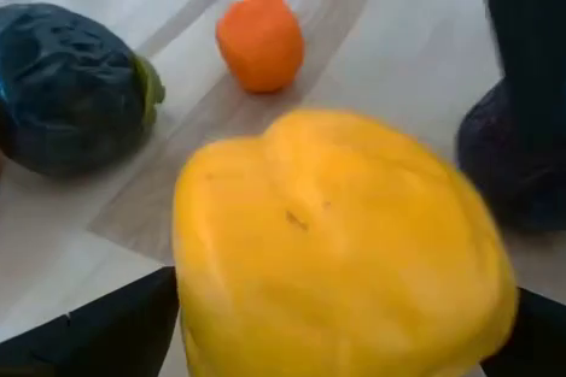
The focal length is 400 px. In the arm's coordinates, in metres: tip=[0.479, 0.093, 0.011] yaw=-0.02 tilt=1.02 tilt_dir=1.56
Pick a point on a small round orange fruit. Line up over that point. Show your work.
Small round orange fruit: pixel (260, 35)
Going straight down, the gripper lands at: (321, 284)
Offset right in the image ≈ -0.021 m
Offset up in the image ≈ 0.113 m
Image right, in the arm's axes = (cos(yaw), sin(yaw)) = (cos(-0.02), sin(-0.02)) = (1.000, -0.020)
Image up, in the arm's axes = (-sin(yaw), cos(yaw)) = (0.020, 1.000)
Move = offset right × image right + offset up × image up = -0.021 × (1.000, -0.020) + 0.113 × (0.020, 1.000) = (-0.019, 0.113) m
Goal = tip + move = (0.479, 0.093) + (-0.019, 0.113) = (0.460, 0.206) m
Distance to move = √((-0.019)² + 0.113²) = 0.115 m
Lined up already (within 0.02 m)? 0.115 ≥ 0.02, so no
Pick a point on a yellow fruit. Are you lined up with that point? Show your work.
Yellow fruit: pixel (348, 286)
Going straight down, the gripper lands at: (321, 284)
Offset right in the image ≈ 0.000 m
Offset up in the image ≈ -0.022 m
Image right, in the arm's axes = (cos(yaw), sin(yaw)) = (cos(-0.02), sin(-0.02)) = (1.000, -0.020)
Image up, in the arm's axes = (-sin(yaw), cos(yaw)) = (0.020, 1.000)
Move = offset right × image right + offset up × image up = 0.000 × (1.000, -0.020) + (-0.022) × (0.020, 1.000) = (0.000, -0.022) m
Goal = tip + move = (0.479, 0.093) + (0.000, -0.022) = (0.479, 0.071) m
Distance to move = √(0.000² + (-0.022)²) = 0.022 m
Lined up (within 0.02 m)? 0.022 ≥ 0.02, so no
